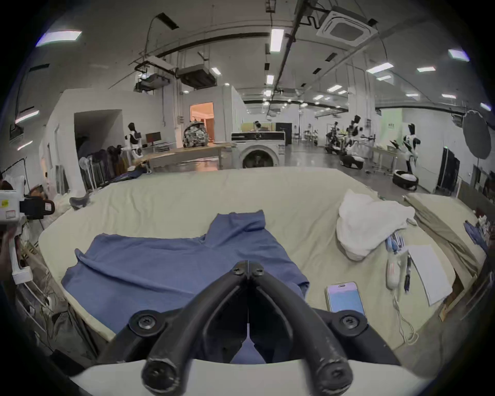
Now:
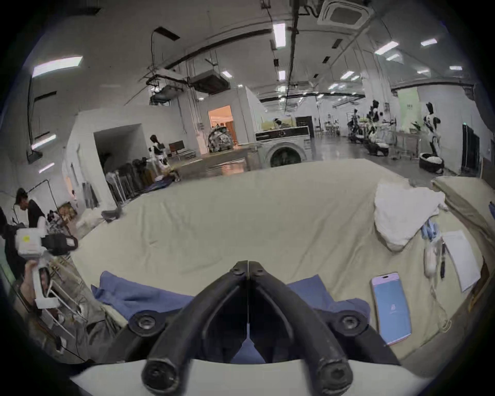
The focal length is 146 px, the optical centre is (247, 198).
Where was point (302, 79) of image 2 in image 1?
[288, 86]
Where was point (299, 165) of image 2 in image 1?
[271, 169]
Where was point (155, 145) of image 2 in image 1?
[132, 134]
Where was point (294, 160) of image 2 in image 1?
[266, 163]
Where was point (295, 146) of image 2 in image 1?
[269, 150]
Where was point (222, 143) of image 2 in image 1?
[197, 139]
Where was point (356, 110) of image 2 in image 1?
[336, 123]
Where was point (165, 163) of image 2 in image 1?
[139, 153]
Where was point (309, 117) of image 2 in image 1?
[289, 124]
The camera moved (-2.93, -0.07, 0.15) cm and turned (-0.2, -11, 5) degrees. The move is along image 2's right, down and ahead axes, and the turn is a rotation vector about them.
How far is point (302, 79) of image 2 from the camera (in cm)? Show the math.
Match in image 1: (288, 86)
Lens distortion: too large to triangulate
Depth by eye ~ 571.2 cm
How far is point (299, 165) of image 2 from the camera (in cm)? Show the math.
Match in image 1: (271, 169)
Lens distortion: small
Without the rotation = (271, 169) rotated by (0.2, 11, -5) degrees = (298, 164)
Shift in x = 298 - 299 = -1 px, too small to triangulate
Depth by eye ~ 99.7 cm
